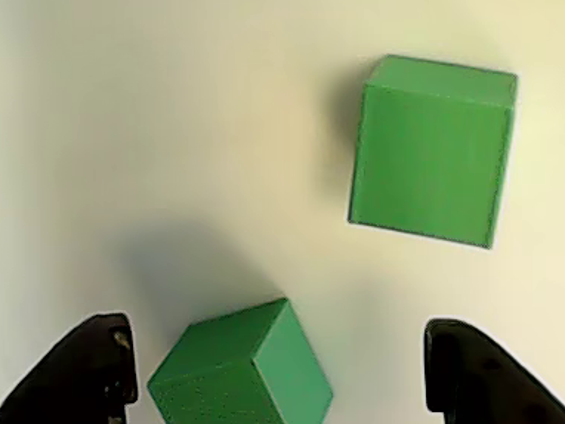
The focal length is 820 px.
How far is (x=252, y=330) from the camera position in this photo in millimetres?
134

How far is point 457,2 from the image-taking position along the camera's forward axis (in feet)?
0.379

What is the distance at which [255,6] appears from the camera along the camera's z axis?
0.410ft

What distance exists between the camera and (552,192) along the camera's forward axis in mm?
120

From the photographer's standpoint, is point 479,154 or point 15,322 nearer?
point 479,154

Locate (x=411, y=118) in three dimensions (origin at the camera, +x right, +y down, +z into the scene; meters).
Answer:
(0.017, -0.012, 0.108)

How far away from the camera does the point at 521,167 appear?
121 mm

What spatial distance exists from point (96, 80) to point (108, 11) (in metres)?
0.013

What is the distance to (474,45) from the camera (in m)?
0.117

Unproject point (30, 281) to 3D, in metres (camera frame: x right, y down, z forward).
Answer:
(-0.051, 0.014, 0.157)

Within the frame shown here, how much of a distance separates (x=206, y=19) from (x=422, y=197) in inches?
1.81

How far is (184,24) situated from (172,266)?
0.044 metres

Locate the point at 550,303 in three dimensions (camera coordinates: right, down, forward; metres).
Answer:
(0.044, 0.015, 0.126)

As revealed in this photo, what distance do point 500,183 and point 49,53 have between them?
0.082m

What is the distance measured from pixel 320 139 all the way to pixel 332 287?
1.01 inches

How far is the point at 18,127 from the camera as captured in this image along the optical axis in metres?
0.146

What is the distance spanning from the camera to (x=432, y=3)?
117mm

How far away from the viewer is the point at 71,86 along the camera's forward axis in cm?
13.9

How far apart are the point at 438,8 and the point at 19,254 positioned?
0.309ft
